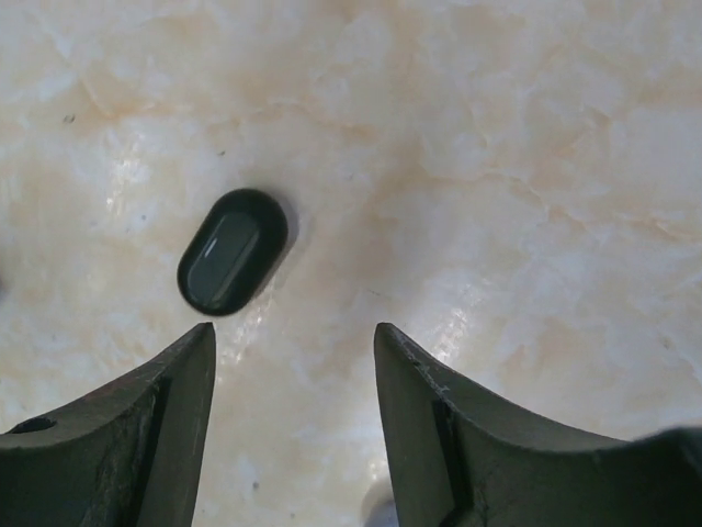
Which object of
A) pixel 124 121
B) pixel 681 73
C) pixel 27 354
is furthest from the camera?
pixel 27 354

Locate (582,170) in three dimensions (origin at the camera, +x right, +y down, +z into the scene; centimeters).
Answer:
(10.3, -4.2, 22.2)

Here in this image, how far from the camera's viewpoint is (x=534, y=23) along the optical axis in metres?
0.215

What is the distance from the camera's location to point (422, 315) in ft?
0.777

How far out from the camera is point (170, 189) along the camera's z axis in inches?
9.38

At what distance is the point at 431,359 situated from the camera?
0.362 ft

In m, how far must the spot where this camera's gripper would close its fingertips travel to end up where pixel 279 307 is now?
0.096

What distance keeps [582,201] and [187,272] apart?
186 mm

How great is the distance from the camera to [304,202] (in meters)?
0.234

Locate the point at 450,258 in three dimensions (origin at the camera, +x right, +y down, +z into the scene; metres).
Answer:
(0.047, -0.002, 0.232)

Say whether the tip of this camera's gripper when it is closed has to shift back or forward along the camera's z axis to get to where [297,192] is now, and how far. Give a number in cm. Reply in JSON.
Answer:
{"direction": "forward", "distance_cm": 8.5}

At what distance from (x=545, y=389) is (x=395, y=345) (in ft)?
0.491

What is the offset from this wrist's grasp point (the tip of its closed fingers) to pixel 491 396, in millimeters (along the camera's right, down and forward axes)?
(44, 4, -56)

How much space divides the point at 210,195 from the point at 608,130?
0.615ft

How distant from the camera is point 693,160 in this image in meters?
0.218

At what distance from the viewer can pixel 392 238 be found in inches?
9.17

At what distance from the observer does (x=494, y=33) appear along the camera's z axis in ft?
0.711

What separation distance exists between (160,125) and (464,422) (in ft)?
0.714

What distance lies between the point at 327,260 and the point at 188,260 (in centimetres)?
6.8

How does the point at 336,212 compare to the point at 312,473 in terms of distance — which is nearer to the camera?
the point at 336,212

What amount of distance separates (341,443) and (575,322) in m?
0.130

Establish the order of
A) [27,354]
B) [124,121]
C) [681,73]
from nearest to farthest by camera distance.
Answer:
[681,73], [124,121], [27,354]

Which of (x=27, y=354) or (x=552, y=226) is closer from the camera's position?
(x=552, y=226)

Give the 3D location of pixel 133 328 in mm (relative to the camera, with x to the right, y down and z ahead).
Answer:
(-120, 36, 251)

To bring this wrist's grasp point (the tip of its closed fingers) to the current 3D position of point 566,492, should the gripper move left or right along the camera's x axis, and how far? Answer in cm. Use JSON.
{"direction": "right", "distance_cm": 3.9}

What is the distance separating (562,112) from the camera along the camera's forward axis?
219 millimetres
